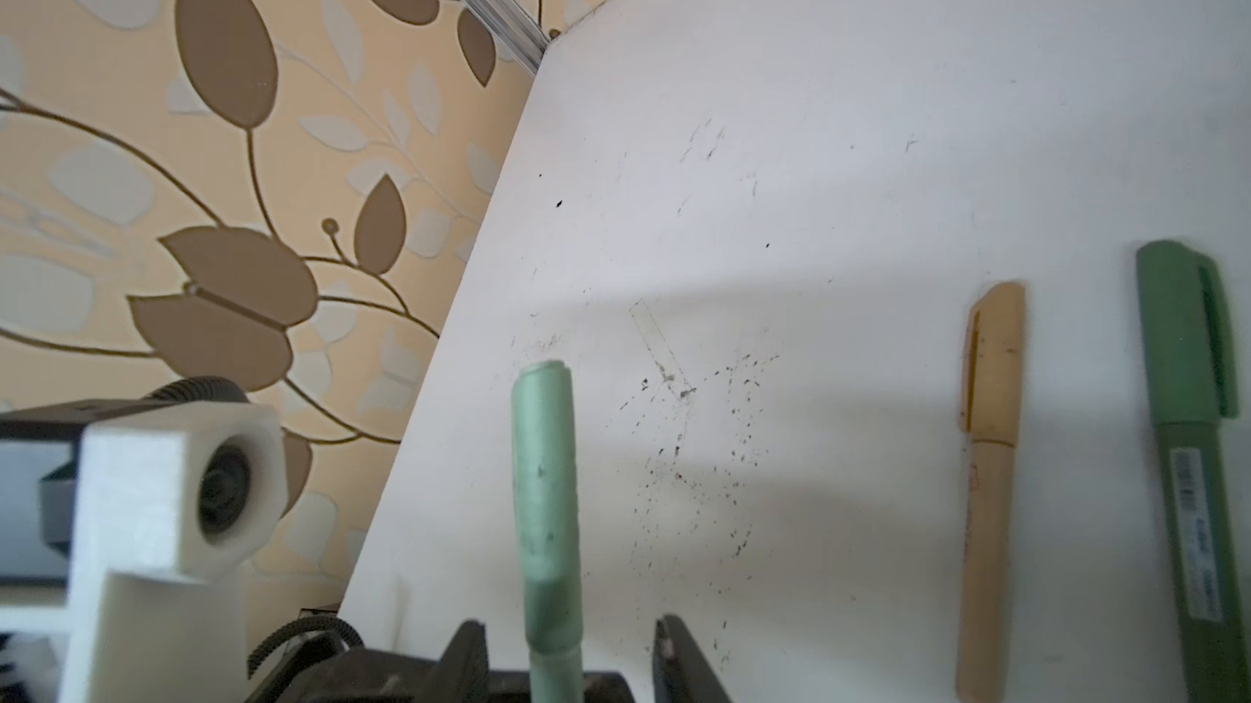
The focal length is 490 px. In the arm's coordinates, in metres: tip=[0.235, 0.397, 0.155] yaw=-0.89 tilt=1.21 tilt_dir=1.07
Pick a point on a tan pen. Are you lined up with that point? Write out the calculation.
Tan pen: at (992, 376)
Going straight down, the gripper lands at: (846, 681)
Error right in the image ≈ 0.079 m
Error up in the image ≈ 0.087 m
Image right, in the arm's axes = (cos(yaw), sin(yaw)) = (cos(-0.89), sin(-0.89)) = (0.629, -0.777)
Image up, in the arm's axes = (-sin(yaw), cos(yaw)) = (0.777, 0.629)
Move = error right × image right + error up × image up = 0.079 × (0.629, -0.777) + 0.087 × (0.777, 0.629) = (0.117, -0.007) m
Target = tip + move = (0.235, 0.397) + (0.117, -0.007) = (0.352, 0.390) m
Length of the move = √(0.117² + (-0.007)²) = 0.117 m
Lined up (within 0.02 m)? 0.117 ≥ 0.02, so no
